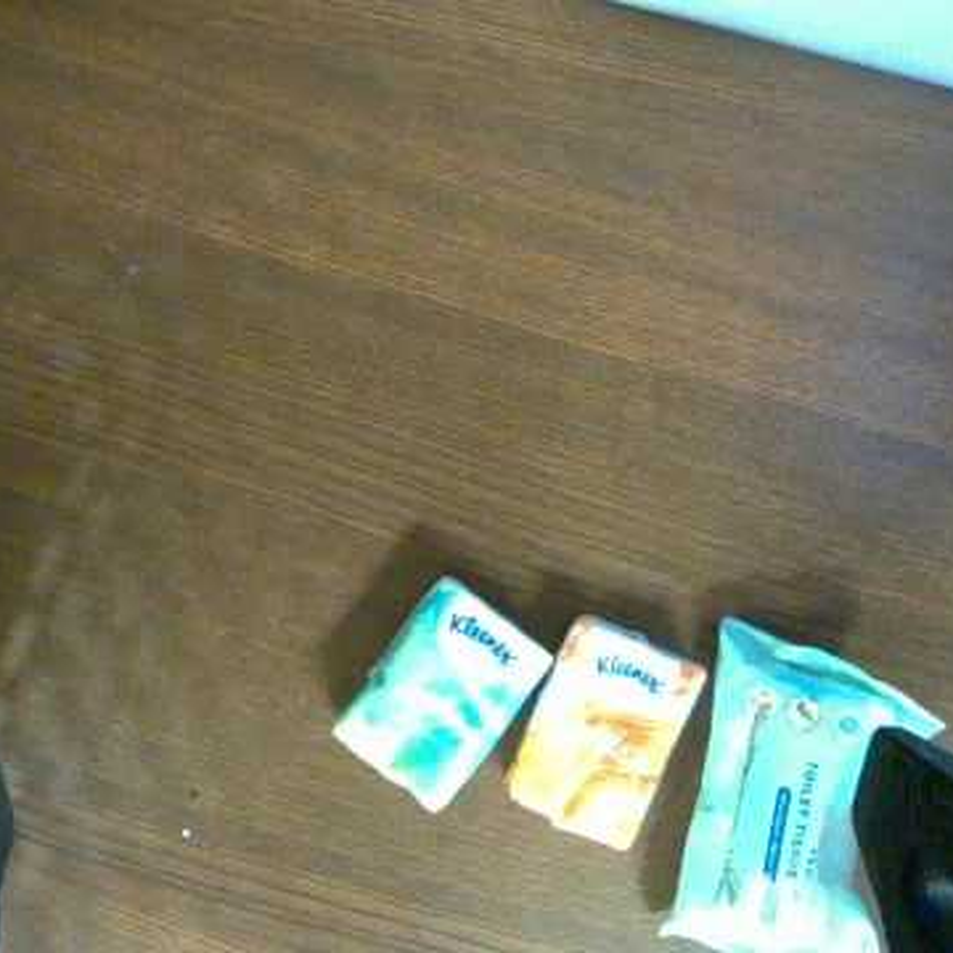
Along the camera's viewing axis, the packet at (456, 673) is 0.327 m out.
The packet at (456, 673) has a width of 0.075 m.
